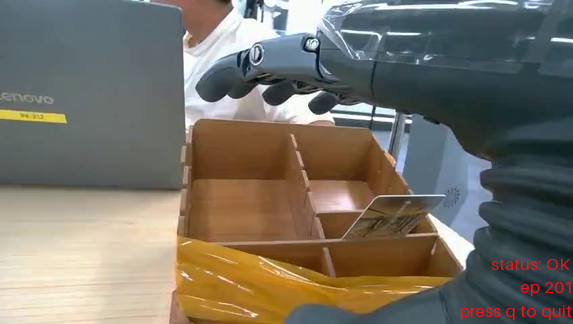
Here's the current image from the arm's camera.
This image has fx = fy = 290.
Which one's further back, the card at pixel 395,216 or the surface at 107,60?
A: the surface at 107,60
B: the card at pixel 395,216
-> A
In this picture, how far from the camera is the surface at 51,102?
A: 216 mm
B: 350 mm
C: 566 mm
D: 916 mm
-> B
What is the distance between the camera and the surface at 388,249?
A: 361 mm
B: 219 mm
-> B
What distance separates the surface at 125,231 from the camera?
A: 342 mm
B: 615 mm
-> A
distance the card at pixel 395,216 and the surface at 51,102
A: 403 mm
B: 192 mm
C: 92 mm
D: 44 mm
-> A
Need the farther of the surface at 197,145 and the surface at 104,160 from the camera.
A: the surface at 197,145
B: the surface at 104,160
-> B
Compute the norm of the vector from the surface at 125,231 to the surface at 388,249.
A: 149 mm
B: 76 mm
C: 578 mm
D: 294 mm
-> D
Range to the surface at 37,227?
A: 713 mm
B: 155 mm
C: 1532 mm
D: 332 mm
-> D
